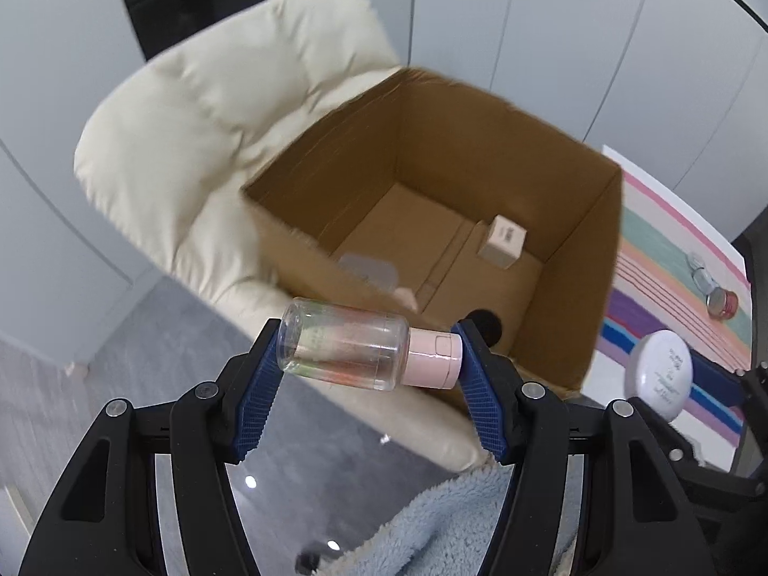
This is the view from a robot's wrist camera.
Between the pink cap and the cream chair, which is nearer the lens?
The pink cap, I think.
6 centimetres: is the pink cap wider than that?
Nope
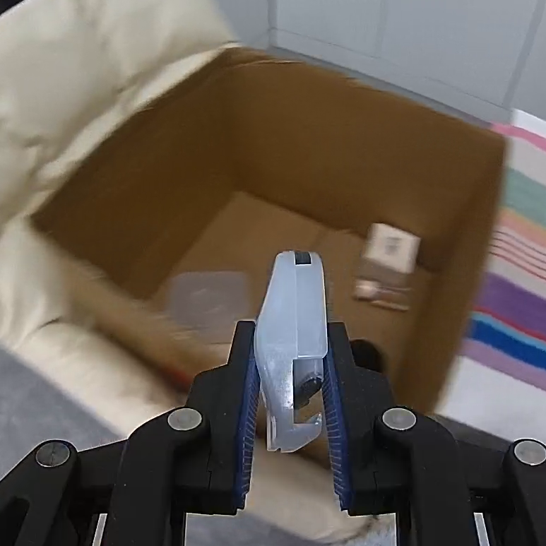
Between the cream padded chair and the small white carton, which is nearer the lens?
The cream padded chair, I think.
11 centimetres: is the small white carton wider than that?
Nope
